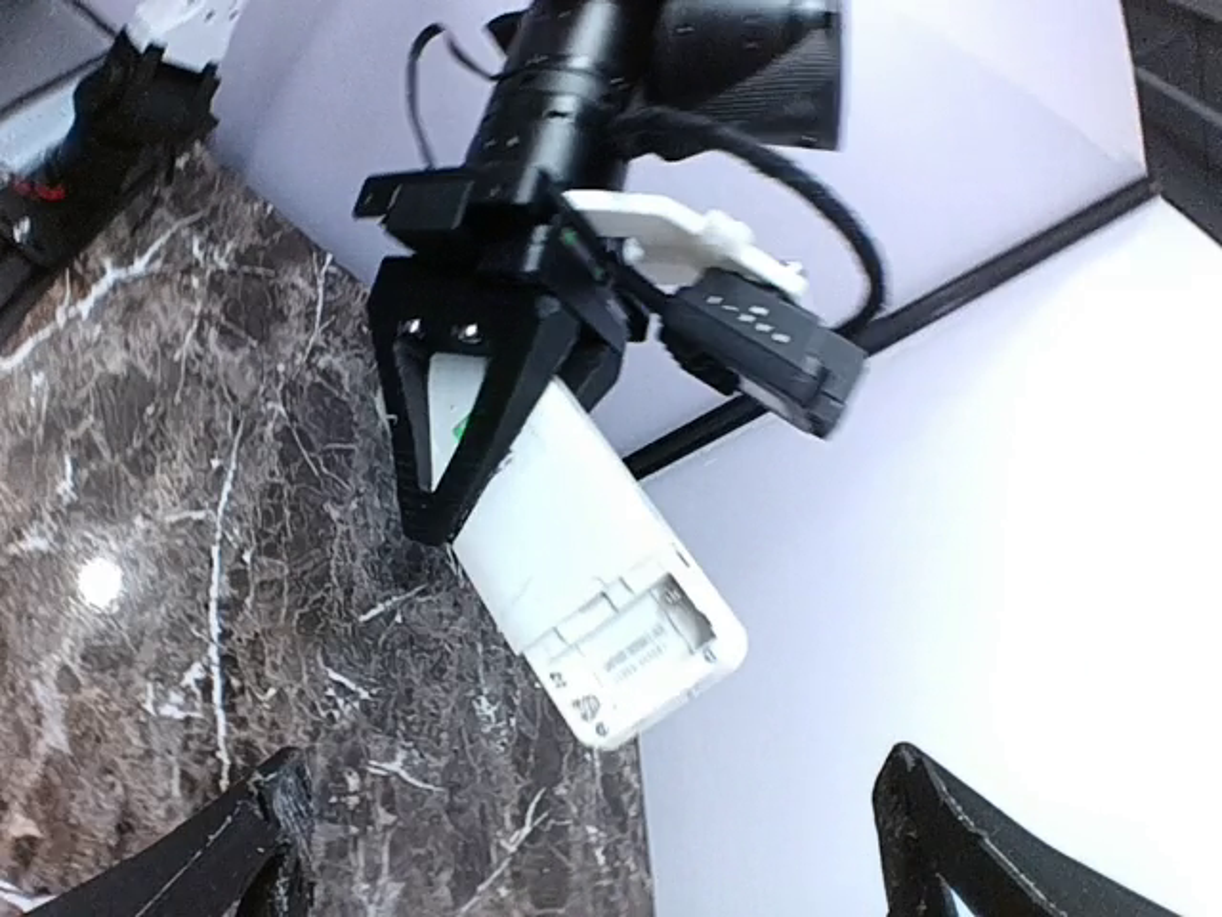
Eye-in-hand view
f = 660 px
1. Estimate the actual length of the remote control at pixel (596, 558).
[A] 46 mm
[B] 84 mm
B
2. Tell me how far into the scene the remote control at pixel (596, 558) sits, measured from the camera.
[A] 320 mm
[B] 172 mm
B
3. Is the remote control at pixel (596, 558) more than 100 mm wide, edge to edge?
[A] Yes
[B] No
B
